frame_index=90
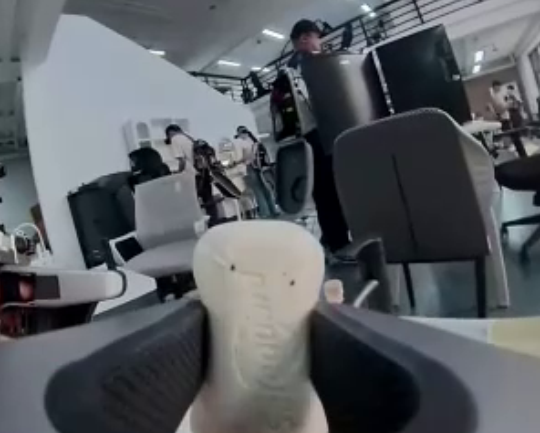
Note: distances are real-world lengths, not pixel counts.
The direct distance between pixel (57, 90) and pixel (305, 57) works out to 9ft.
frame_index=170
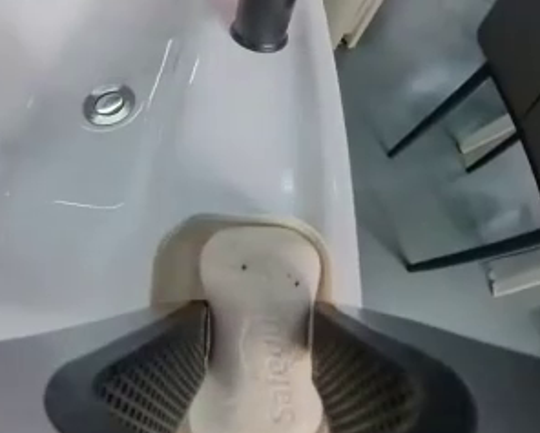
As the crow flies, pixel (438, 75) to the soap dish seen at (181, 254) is 4ft.
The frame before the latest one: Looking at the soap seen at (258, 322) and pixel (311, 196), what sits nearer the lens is the soap seen at (258, 322).
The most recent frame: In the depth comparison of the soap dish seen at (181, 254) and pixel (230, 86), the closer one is the soap dish seen at (181, 254).
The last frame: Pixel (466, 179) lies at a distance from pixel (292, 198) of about 3ft.
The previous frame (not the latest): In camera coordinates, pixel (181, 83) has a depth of 14ft.
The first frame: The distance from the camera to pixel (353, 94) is 4ft.
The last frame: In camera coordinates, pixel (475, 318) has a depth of 2ft.
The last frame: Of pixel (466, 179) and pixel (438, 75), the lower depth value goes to pixel (466, 179).
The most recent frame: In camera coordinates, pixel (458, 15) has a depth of 4ft.
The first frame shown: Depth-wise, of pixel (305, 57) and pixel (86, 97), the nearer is pixel (305, 57).
